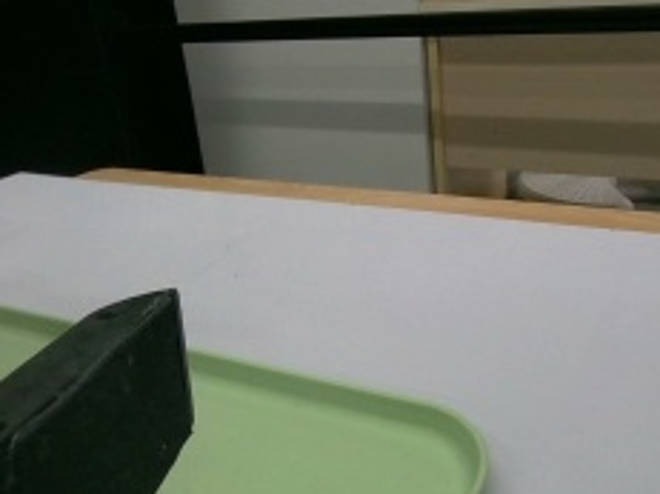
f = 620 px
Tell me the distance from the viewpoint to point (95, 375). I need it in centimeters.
7.3 centimeters

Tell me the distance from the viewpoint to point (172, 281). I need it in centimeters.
40.6 centimeters

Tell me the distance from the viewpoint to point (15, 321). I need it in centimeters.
36.4 centimeters

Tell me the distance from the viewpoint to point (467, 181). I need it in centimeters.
163.0 centimeters

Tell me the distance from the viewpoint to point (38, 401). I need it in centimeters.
6.7 centimeters

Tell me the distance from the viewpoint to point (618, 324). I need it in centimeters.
29.2 centimeters

